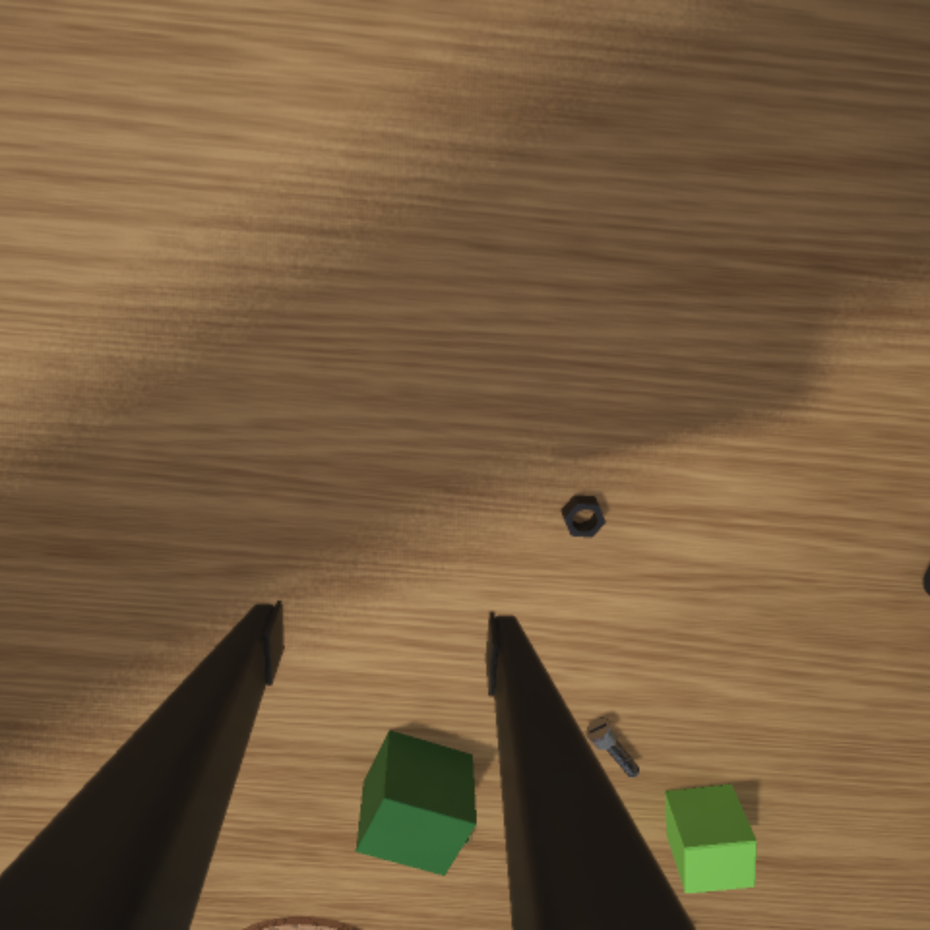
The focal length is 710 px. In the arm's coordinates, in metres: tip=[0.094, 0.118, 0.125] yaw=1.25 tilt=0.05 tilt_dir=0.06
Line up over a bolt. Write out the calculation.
Bolt: pixel (609, 741)
Spot straight below the gripper: (399, 488)
Gap right in the picture ≈ 0.086 m
Gap up in the picture ≈ -0.103 m
Picture right, in the arm's axes = (cos(yaw), sin(yaw)) = (cos(1.25), sin(1.25)) = (0.315, 0.949)
Picture up, in the arm's axes = (-sin(yaw), cos(yaw)) = (-0.949, 0.315)
Move = gap right × picture right + gap up × picture up = 0.086 × (0.315, 0.949) + (-0.103) × (-0.949, 0.315) = (0.125, 0.049) m
Target = tip + move = (0.094, 0.118) + (0.125, 0.049) = (0.219, 0.167) m
Distance to move = √(0.125² + 0.049²) = 0.134 m
Already lined up (within 0.02 m)? 0.134 ≥ 0.02, so no
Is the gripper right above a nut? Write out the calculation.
Nut: pixel (584, 526)
Spot straight below the gripper: (399, 488)
Gap right in the picture ≈ 0.066 m
Gap up in the picture ≈ -0.011 m
Picture right, in the arm's axes = (cos(yaw), sin(yaw)) = (cos(1.25), sin(1.25)) = (0.315, 0.949)
Picture up, in the arm's axes = (-sin(yaw), cos(yaw)) = (-0.949, 0.315)
Move = gap right × picture right + gap up × picture up = 0.066 × (0.315, 0.949) + (-0.011) × (-0.949, 0.315) = (0.031, 0.059) m
Target = tip + move = (0.094, 0.118) + (0.031, 0.059) = (0.125, 0.177) m
Distance to move = √(0.031² + 0.059²) = 0.067 m
Lined up (within 0.02 m)? 0.067 ≥ 0.02, so no
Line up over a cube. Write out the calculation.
Cube: pixel (710, 839)
Spot straight below the gripper: (399, 488)
Gap right in the picture ≈ 0.128 m
Gap up in the picture ≈ -0.140 m
Picture right, in the arm's axes = (cos(yaw), sin(yaw)) = (cos(1.25), sin(1.25)) = (0.315, 0.949)
Picture up, in the arm's axes = (-sin(yaw), cos(yaw)) = (-0.949, 0.315)
Move = gap right × picture right + gap up × picture up = 0.128 × (0.315, 0.949) + (-0.140) × (-0.949, 0.315) = (0.173, 0.077) m
Target = tip + move = (0.094, 0.118) + (0.173, 0.077) = (0.267, 0.195) m
Distance to move = √(0.173² + 0.077²) = 0.189 m
Already lined up (within 0.02 m)? 0.189 ≥ 0.02, so no
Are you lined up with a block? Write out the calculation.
Block: pixel (417, 805)
Spot straight below the gripper: (399, 488)
Gap right in the picture ≈ 0.010 m
Gap up in the picture ≈ -0.117 m
Picture right, in the arm's axes = (cos(yaw), sin(yaw)) = (cos(1.25), sin(1.25)) = (0.315, 0.949)
Picture up, in the arm's axes = (-sin(yaw), cos(yaw)) = (-0.949, 0.315)
Move = gap right × picture right + gap up × picture up = 0.010 × (0.315, 0.949) + (-0.117) × (-0.949, 0.315) = (0.114, -0.027) m
Target = tip + move = (0.094, 0.118) + (0.114, -0.027) = (0.208, 0.091) m
Distance to move = √(0.114² + (-0.027)²) = 0.117 m
Lined up (within 0.02 m)? 0.117 ≥ 0.02, so no
